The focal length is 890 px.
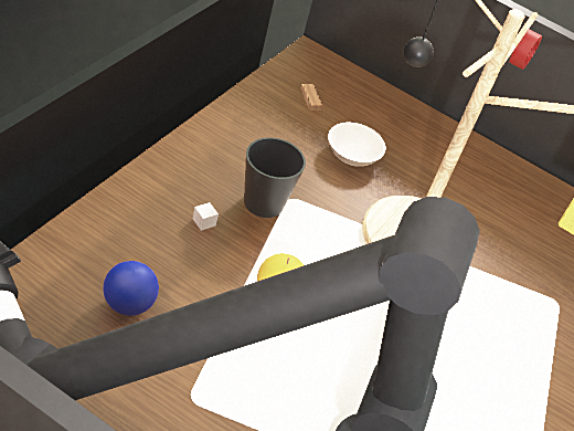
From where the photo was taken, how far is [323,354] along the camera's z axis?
112.0cm

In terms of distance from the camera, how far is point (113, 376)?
86.7 centimetres

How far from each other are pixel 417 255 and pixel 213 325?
208 millimetres

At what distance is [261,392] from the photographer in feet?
3.48

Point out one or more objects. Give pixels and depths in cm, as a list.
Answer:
- bowl [355,144]: 141.9 cm
- cup [274,163]: 127.5 cm
- ball [130,287]: 105.6 cm

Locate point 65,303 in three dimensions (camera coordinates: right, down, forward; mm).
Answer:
(-271, 107, 1095)

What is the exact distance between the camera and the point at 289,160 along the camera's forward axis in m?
1.26

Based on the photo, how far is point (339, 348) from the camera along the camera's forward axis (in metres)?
1.13

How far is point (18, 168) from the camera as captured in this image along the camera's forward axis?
1.20 meters

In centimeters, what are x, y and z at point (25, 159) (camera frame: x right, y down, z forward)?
(-35.0, -7.5, 120.5)

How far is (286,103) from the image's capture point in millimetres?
1462

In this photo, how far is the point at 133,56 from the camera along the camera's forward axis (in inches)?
51.25

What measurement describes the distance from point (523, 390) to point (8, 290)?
2.133ft

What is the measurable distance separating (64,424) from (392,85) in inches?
42.65
